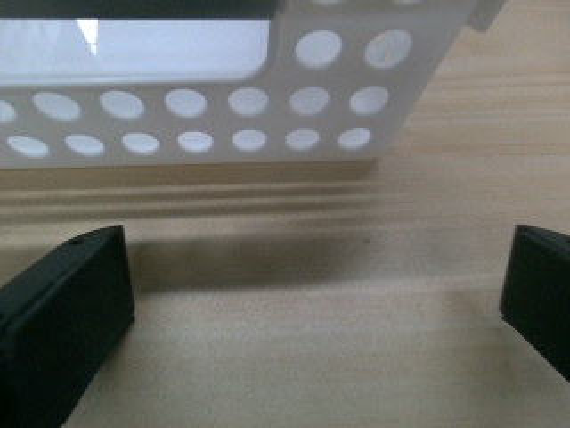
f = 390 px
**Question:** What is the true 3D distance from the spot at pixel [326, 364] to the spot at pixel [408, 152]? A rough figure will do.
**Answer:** About 7 centimeters

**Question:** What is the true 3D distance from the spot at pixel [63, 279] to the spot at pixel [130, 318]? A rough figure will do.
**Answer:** About 3 centimeters

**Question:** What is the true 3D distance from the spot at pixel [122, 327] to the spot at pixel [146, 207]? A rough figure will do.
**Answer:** About 3 centimeters

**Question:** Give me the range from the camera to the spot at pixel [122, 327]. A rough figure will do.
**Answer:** About 9 centimeters

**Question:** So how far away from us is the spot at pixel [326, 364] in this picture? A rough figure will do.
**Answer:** About 9 centimeters

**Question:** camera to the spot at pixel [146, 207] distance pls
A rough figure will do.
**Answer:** About 11 centimeters

